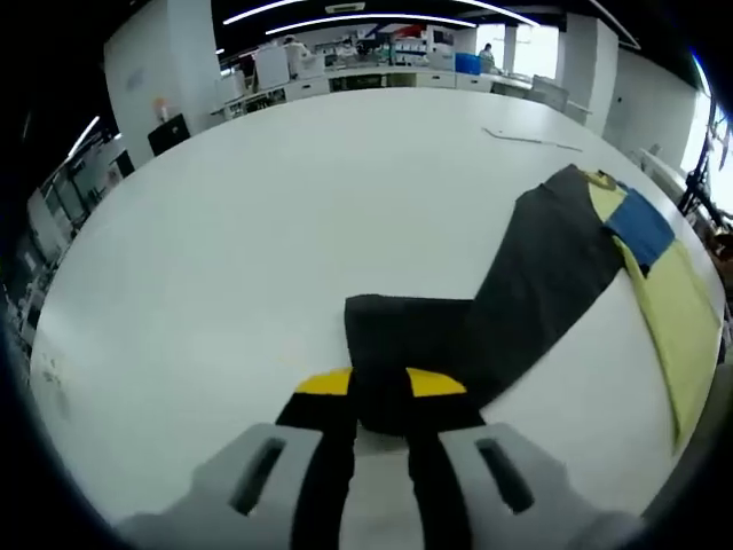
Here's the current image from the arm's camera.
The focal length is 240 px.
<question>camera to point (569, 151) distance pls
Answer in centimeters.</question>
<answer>Maybe 36.2 cm.</answer>
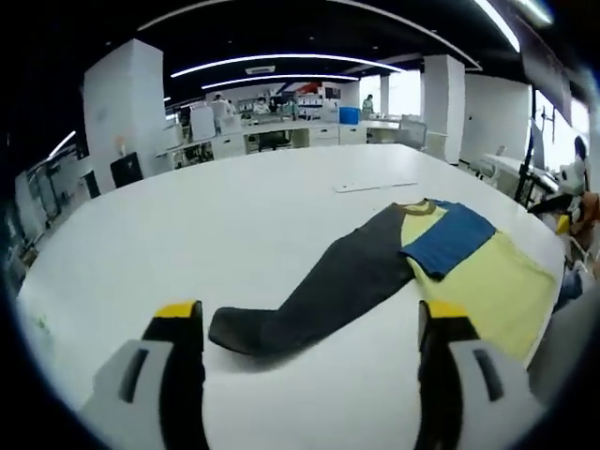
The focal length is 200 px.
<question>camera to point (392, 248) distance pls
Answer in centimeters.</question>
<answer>Maybe 32.2 cm.</answer>
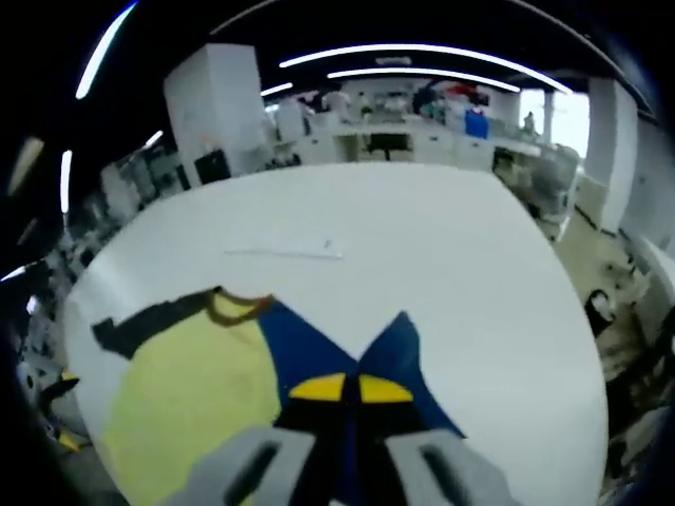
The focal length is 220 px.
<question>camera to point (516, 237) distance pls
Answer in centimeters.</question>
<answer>Maybe 36.8 cm.</answer>
